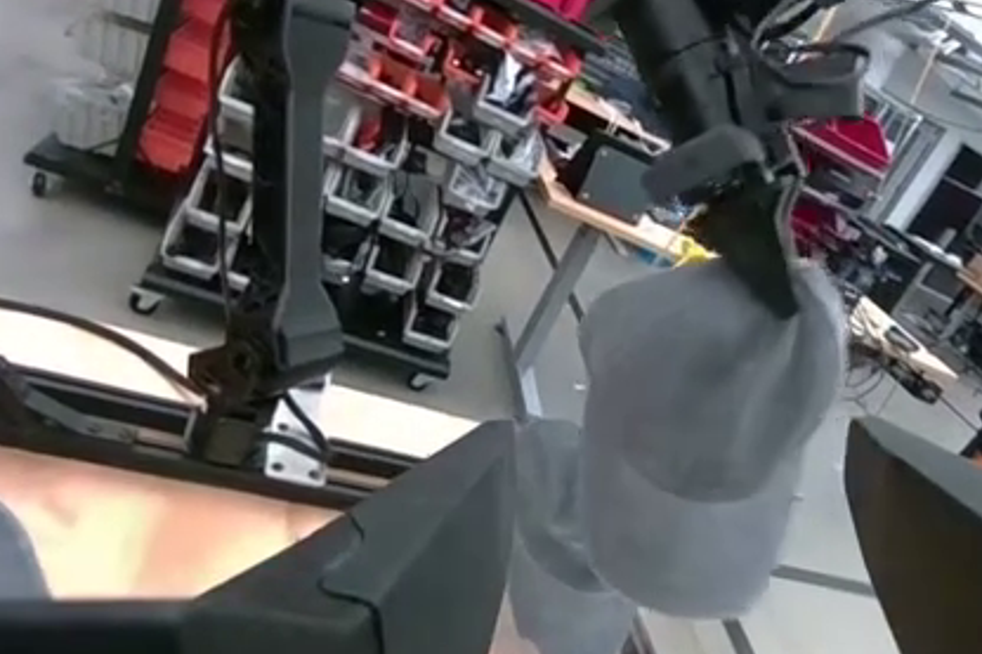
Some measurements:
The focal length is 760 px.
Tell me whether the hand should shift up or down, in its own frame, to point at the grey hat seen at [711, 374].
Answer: It's down.
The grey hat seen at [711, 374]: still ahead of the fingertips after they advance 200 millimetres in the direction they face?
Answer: Yes
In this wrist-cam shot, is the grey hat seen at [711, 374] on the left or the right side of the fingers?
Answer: Right, no doubt.
